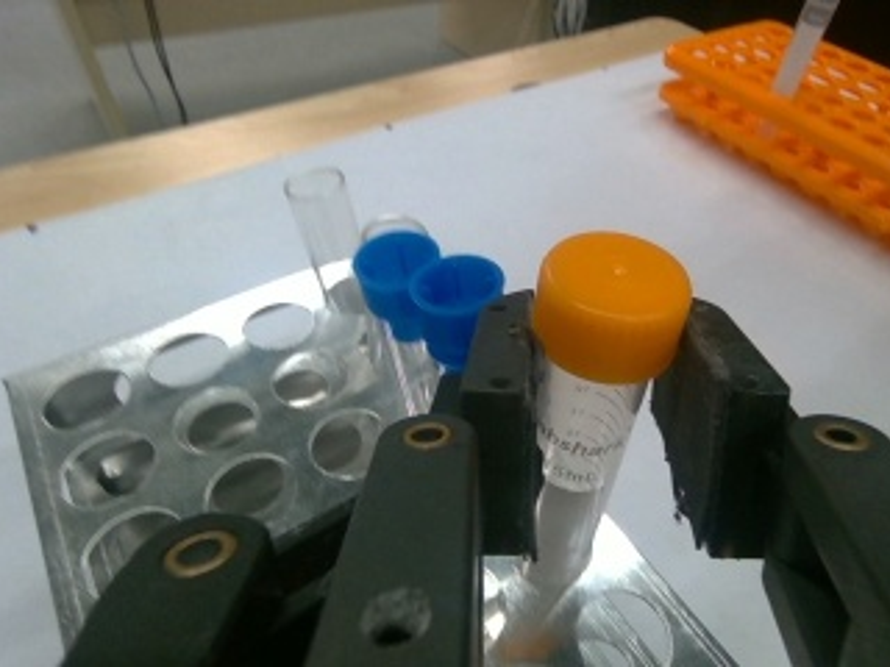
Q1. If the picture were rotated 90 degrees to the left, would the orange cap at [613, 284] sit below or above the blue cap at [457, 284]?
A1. above

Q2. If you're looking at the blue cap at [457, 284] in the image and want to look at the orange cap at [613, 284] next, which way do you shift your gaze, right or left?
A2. right

